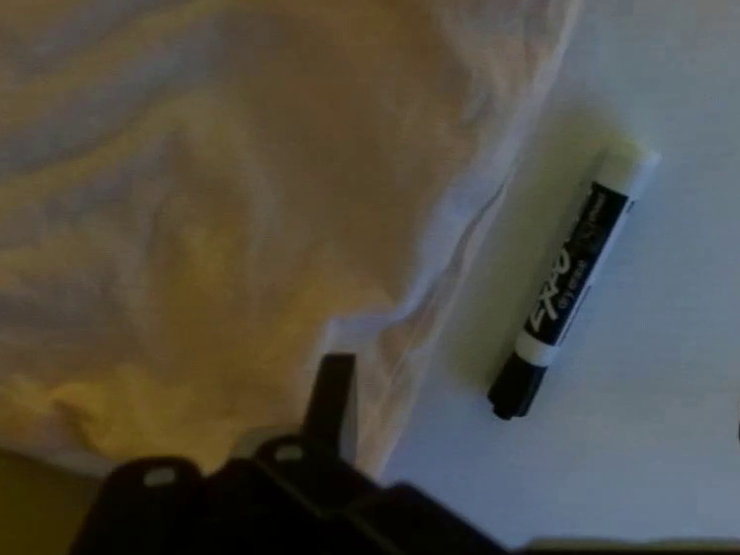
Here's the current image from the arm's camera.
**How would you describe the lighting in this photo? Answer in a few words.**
Dim and uneven

**Could you estimate how far the surface at (555, 186) is from the camera (cm)? No need to be exact.**
28 centimeters

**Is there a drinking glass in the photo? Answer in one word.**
No

**The surface at (185, 71) and the black-and-white marker at (571, 276): distance (cm)? No need to be exact.**
16 centimeters

**How far is the black-and-white marker at (571, 276) from me, looking through this camera (cm)? No need to be exact.**
27 centimeters

**How much larger is the depth of the towel at (174, 167) than that of the surface at (142, 516) (cm)? No need to be exact.**
18 centimeters

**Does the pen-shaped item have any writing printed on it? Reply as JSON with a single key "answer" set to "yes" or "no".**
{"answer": "yes"}

